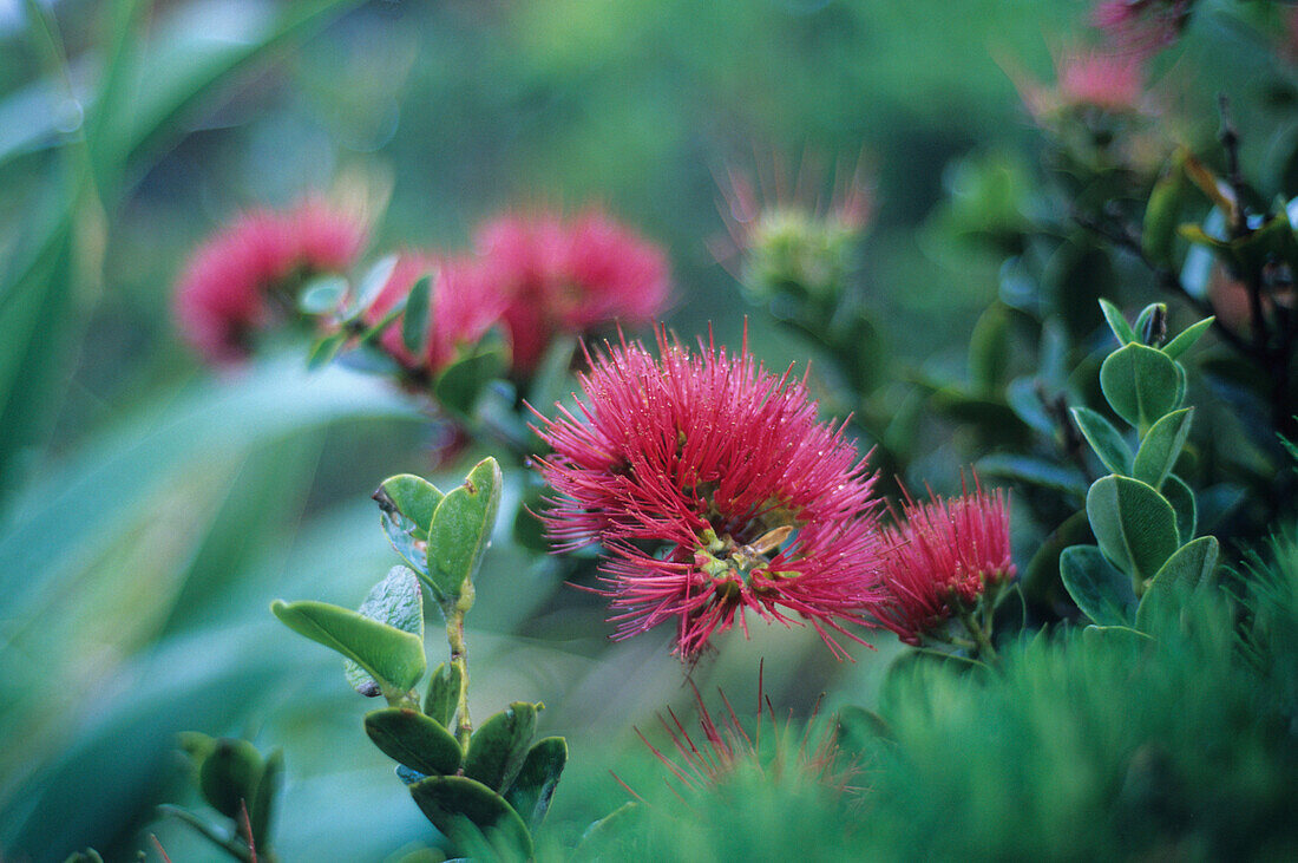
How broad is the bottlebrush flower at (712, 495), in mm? 81
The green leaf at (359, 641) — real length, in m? 0.032
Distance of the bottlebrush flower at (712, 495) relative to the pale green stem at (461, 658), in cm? 6.4
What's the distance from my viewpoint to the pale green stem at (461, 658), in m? 0.196
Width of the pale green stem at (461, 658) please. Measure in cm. 0.3
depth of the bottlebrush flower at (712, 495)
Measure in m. 0.209
